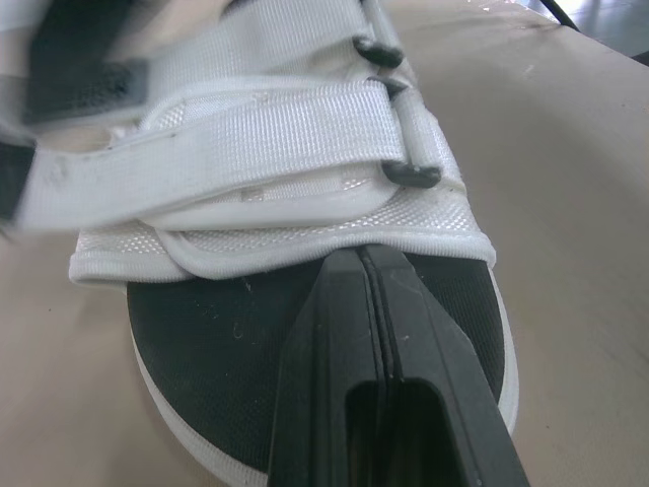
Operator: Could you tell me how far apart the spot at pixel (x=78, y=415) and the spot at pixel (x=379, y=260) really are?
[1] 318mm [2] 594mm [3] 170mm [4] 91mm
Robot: 4
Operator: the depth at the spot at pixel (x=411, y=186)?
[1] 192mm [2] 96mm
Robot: 2
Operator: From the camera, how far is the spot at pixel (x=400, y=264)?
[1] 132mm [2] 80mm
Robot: 2
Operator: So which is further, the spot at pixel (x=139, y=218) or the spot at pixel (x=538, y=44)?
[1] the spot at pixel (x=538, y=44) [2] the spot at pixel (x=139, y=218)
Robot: 1
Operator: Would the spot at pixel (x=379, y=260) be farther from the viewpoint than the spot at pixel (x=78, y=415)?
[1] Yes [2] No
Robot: 2
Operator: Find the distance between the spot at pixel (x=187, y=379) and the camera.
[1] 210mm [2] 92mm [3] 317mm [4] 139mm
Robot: 2
